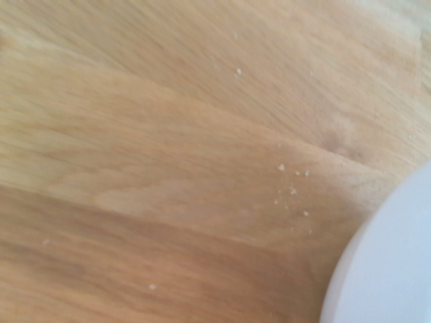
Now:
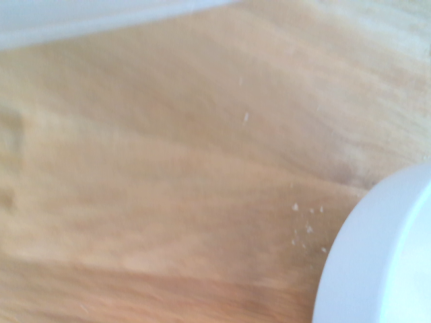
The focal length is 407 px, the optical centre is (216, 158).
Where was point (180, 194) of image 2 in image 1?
[163, 138]
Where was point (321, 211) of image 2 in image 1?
[306, 175]
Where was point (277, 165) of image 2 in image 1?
[265, 124]
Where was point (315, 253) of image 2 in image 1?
[297, 215]
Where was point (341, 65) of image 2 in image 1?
[335, 35]
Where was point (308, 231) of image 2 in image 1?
[292, 193]
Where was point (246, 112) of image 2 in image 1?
[238, 66]
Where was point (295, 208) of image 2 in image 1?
[281, 169]
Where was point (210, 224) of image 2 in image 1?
[192, 172]
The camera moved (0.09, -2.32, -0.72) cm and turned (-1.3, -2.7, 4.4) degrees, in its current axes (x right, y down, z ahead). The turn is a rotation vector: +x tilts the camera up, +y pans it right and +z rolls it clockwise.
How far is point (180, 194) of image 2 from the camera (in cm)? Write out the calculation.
Match in image 1: (163, 138)
Lens distortion: small
Without the rotation = (163, 138) rotated by (1.3, 2.7, -4.4) degrees = (181, 132)
Disparity in y = 132 - 194 = -62 px
Pixels from centre = 132 - 158 = -26 px
Depth = (focal length * move down - pixels from centre * move ahead) / disparity = (407 * (-2.32) - (-26) * (-0.72)) / (-62) = (-944.24 - 18.72) / (-62) = -962.96 / (-62) = 15.5 cm
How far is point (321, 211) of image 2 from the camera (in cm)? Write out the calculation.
Match in image 1: (306, 175)
Lens distortion: small
Without the rotation = (306, 175) rotated by (1.3, 2.7, -4.4) degrees = (327, 158)
Disparity in y = 158 - 211 = -53 px
Pixels from centre = 158 - 158 = 0 px
Depth = (focal length * move down - pixels from centre * move ahead) / disparity = (407 * (-2.32) - 0 * (-0.72)) / (-53) = (-944.24 - 0) / (-53) = -944.24 / (-53) = 17.8 cm
